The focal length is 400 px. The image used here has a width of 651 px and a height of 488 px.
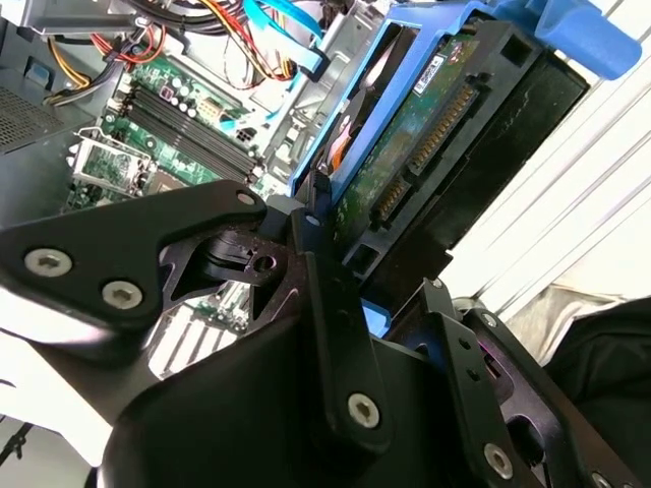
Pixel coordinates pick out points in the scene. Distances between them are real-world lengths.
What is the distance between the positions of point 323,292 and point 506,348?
0.063 m

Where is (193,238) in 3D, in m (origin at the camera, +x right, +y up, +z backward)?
(-0.030, 0.001, -0.093)

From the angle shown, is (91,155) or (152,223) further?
(91,155)

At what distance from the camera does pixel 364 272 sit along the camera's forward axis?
130mm

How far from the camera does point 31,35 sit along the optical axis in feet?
1.216

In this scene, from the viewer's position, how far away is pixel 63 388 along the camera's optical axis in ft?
0.204

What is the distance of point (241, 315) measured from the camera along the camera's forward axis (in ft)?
1.643

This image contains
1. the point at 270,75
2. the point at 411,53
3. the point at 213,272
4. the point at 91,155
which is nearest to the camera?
the point at 213,272

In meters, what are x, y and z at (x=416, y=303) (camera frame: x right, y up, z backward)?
(0.028, -0.019, -0.124)

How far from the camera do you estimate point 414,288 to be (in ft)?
0.441

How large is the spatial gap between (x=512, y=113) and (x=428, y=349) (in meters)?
0.067

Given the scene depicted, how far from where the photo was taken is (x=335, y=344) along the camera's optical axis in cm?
7.6

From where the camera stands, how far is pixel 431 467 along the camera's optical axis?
0.235 feet

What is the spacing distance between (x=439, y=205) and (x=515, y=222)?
364mm

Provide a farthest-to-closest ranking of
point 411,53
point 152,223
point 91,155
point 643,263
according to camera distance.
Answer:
point 643,263, point 91,155, point 411,53, point 152,223

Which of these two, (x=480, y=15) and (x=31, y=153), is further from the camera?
(x=31, y=153)

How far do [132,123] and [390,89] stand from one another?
33.5cm

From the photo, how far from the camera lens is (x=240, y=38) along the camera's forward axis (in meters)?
0.299

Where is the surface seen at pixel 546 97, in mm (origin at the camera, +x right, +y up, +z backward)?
(59, 38, -105)

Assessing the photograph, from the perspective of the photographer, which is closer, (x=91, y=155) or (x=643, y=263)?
(x=91, y=155)

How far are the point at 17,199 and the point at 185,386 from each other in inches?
15.07

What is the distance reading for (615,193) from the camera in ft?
1.356

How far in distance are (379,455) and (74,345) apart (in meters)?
0.051
